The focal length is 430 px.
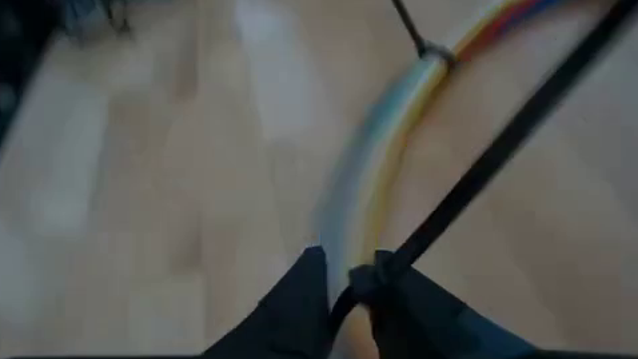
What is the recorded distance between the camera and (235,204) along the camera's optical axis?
0.705ft

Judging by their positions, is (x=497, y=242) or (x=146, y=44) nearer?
(x=497, y=242)

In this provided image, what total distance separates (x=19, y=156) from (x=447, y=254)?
1.057 ft

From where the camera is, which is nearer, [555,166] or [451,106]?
[555,166]

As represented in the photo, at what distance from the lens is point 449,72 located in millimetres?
229

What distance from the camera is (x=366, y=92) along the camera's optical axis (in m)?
0.23

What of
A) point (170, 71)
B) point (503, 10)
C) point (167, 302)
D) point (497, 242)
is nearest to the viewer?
point (497, 242)

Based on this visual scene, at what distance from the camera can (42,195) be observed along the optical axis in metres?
0.28

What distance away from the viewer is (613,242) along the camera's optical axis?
14.5 cm

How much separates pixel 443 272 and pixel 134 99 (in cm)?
25.5

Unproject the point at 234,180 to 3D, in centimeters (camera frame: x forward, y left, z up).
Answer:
(22.6, 4.4, -0.1)

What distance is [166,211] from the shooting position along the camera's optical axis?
229mm

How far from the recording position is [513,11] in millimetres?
237

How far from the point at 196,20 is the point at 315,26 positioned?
4.76 inches

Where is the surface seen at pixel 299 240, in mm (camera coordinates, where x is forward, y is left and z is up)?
(189, 9, -27)

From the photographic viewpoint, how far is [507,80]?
21.0 cm

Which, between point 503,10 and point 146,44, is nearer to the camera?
point 503,10

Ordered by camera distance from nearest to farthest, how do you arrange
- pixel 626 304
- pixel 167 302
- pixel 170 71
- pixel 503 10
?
pixel 626 304 < pixel 167 302 < pixel 503 10 < pixel 170 71

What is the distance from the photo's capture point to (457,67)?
0.23m

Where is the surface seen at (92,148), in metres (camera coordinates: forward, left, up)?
(0.292, 0.156, 0.021)

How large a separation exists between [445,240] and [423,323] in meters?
0.10

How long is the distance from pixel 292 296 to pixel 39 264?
225 mm

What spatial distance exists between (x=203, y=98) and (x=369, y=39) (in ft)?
0.36
